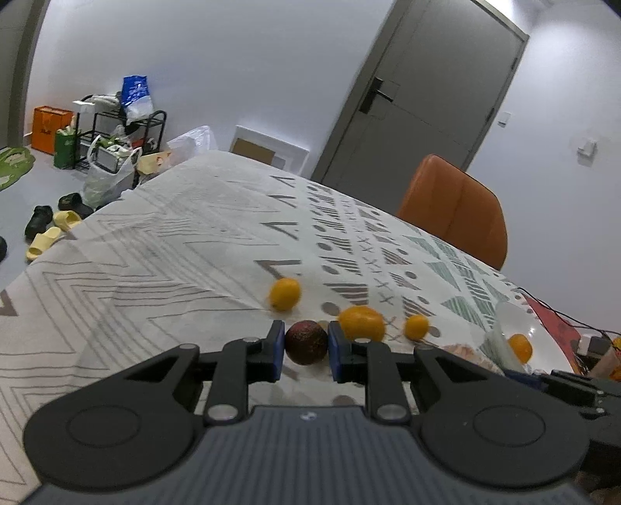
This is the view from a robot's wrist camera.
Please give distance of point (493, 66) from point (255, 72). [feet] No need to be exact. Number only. 5
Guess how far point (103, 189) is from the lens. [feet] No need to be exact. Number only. 4
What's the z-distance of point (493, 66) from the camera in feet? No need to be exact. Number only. 4
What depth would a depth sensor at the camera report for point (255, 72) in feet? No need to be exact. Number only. 4
